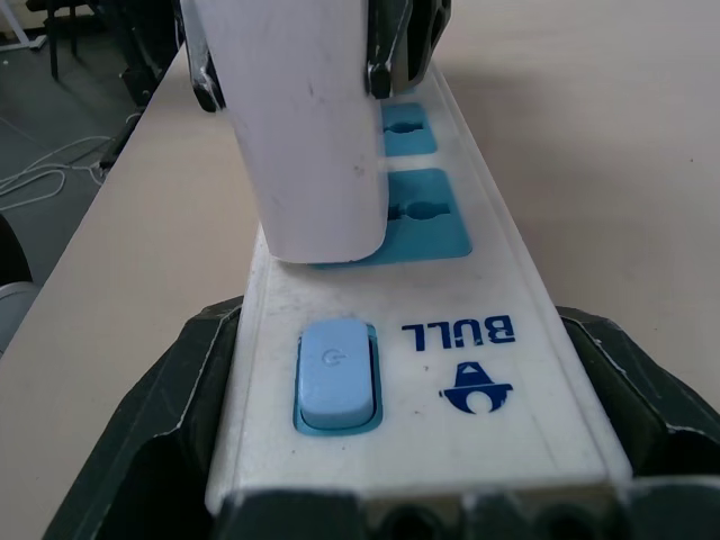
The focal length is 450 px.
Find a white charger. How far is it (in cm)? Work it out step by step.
Position in the image: (304, 134)
Edge pixels: (235, 135), (380, 118)
Apparent span = √((380 − 235)² + (135 − 118)²) = 146 px
True span ≈ 2.6 cm
Depth = focal length × true span / apparent span = 450 × 2.6 / 146 = 8.0 cm
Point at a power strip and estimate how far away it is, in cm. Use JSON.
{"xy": [473, 370], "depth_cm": 6.9}
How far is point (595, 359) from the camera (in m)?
0.071
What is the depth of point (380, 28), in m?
0.069
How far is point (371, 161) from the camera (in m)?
0.082
